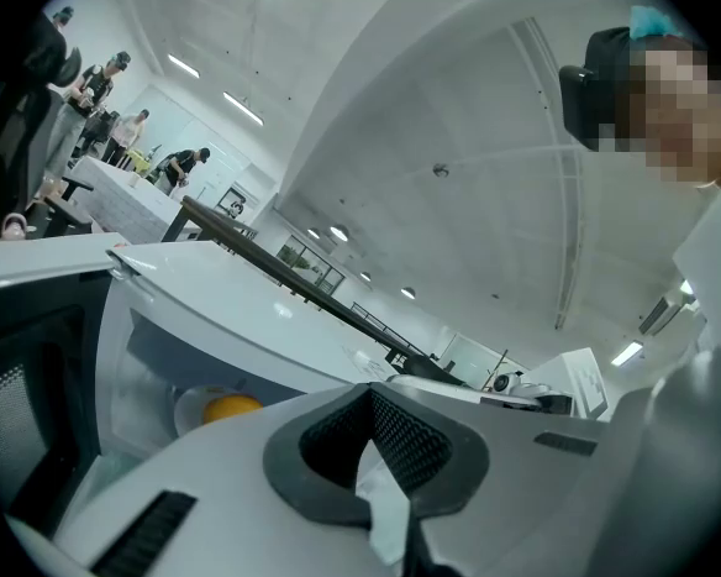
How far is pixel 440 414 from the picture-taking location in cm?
6.8

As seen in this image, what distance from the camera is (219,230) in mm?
629

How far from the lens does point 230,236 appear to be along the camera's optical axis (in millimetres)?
649

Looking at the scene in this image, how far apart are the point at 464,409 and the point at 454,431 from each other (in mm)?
19

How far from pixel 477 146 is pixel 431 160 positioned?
62.5 cm

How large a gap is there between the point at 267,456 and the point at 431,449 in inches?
2.42

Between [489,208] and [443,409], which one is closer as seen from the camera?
[443,409]

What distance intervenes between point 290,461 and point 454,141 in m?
2.616

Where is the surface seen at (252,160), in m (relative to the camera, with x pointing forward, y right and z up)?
(3.674, -2.620, 3.132)

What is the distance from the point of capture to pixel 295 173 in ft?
8.974

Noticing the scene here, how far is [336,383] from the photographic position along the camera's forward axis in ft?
0.571

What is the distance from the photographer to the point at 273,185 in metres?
4.366

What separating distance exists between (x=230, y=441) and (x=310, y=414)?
0.034 metres

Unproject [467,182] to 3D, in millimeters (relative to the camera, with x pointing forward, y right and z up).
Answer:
(2003, 1349, 1362)

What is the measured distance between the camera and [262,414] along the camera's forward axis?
0.217 ft

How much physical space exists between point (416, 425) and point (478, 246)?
3404 mm

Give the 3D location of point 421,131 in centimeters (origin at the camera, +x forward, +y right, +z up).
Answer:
(180.7, 72.4, 189.4)

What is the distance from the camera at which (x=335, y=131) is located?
1647mm

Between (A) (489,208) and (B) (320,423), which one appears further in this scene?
(A) (489,208)

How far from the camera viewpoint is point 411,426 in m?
0.069
